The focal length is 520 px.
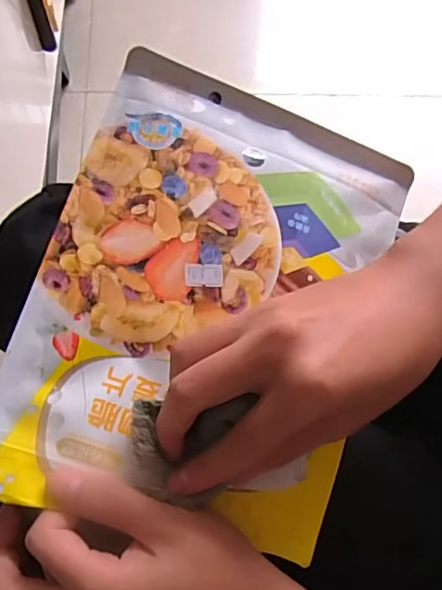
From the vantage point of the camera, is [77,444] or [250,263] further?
[250,263]

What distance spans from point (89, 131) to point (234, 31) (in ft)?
1.940

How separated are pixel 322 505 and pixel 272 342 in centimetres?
11.7

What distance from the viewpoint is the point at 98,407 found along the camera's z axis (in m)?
0.254

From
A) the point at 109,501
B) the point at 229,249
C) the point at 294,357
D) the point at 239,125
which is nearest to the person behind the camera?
the point at 294,357

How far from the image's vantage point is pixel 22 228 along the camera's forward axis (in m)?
0.312

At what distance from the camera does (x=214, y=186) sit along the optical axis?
0.303m

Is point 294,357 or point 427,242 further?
point 427,242

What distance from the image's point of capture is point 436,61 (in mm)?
1497

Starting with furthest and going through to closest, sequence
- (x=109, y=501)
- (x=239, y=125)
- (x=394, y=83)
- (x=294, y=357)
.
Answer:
(x=394, y=83), (x=239, y=125), (x=109, y=501), (x=294, y=357)

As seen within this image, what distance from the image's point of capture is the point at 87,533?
230mm

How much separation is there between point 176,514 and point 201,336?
85mm

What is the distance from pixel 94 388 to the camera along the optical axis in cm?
25.9

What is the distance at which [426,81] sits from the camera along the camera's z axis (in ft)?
4.990

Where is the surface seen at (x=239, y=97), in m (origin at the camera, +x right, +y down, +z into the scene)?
(0.010, -0.108, 0.330)

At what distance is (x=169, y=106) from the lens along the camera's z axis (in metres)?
0.320

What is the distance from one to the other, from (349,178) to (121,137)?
0.134 metres

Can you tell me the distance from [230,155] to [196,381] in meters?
0.149

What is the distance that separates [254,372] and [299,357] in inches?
0.81

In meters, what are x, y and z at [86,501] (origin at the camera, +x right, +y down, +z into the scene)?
(-0.064, 0.099, 0.230)

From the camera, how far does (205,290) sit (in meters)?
0.284

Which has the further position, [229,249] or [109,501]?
[229,249]

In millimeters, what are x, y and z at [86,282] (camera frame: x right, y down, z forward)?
(-70, -4, 273)
